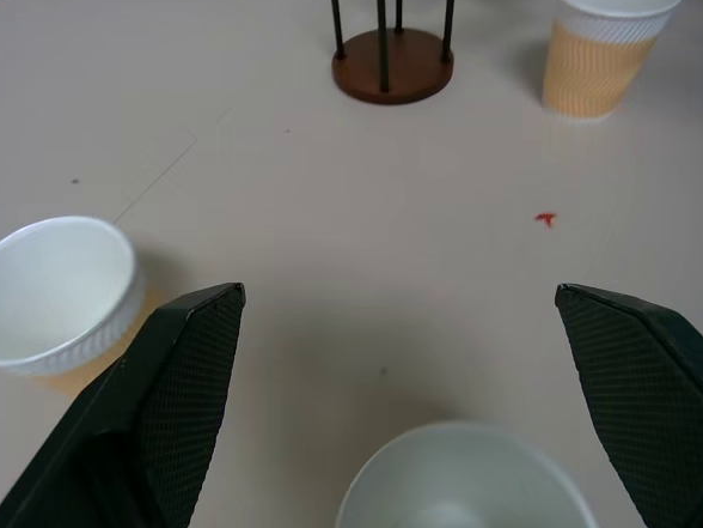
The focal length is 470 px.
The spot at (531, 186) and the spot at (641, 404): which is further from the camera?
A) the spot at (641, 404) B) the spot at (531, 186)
B
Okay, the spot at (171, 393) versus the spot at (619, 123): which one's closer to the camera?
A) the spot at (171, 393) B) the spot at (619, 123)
A
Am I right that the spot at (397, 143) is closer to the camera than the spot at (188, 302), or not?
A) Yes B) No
B
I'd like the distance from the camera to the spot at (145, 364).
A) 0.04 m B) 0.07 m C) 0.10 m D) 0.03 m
B
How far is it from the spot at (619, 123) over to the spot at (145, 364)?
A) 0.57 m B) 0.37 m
B
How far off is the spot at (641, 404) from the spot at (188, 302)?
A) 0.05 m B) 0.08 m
B
